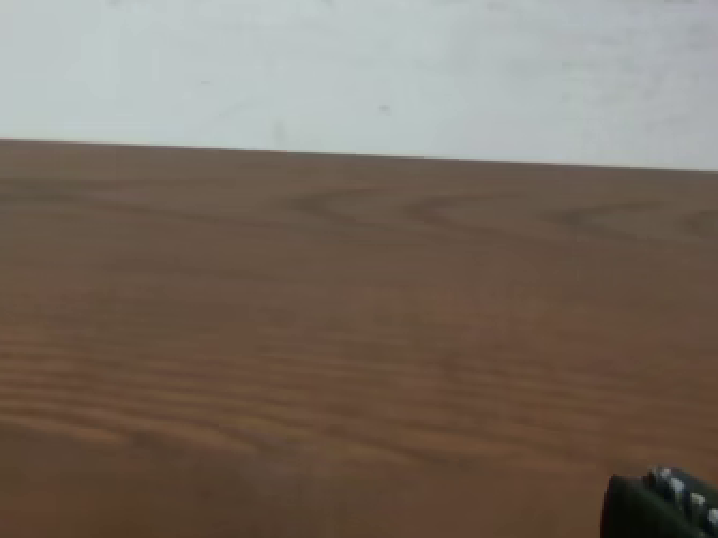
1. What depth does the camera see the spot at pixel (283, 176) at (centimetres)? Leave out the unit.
57.8
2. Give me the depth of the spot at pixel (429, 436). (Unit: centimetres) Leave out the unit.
34.1
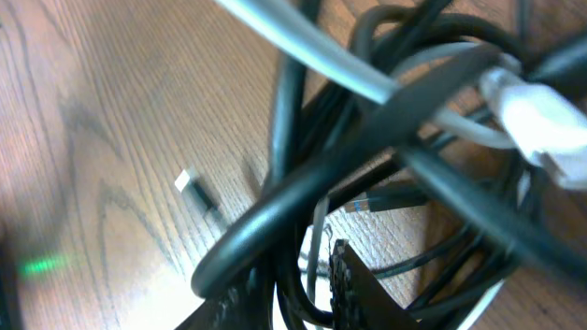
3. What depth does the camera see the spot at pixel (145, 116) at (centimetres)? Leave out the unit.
24.2
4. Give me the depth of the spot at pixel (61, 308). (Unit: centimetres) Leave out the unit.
26.3
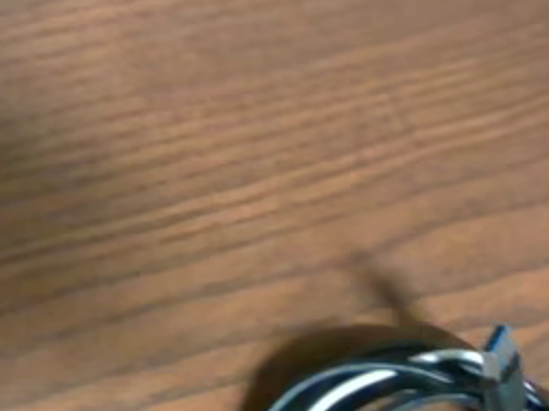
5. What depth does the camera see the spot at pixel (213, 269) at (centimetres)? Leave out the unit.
23.6
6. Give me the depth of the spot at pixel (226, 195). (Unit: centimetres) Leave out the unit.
24.8
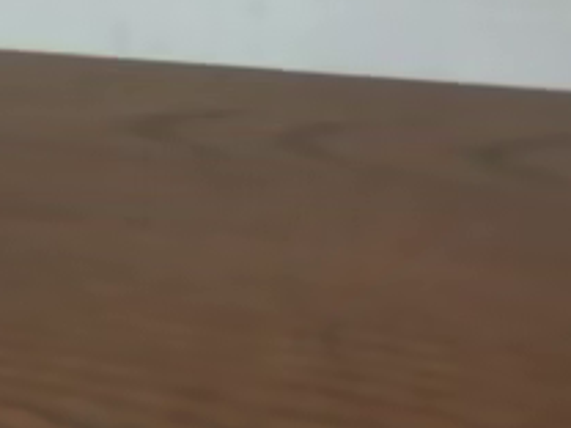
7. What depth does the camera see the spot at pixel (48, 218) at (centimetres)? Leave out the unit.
43.8
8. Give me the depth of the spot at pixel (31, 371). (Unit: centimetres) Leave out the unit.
34.6
